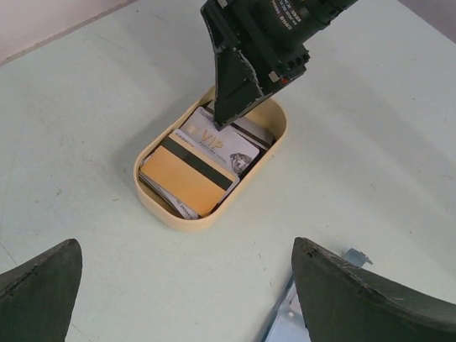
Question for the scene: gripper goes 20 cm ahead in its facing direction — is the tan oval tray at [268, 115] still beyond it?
Yep.
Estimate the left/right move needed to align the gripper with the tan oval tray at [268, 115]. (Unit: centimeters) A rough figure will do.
It's 9 cm to the right.
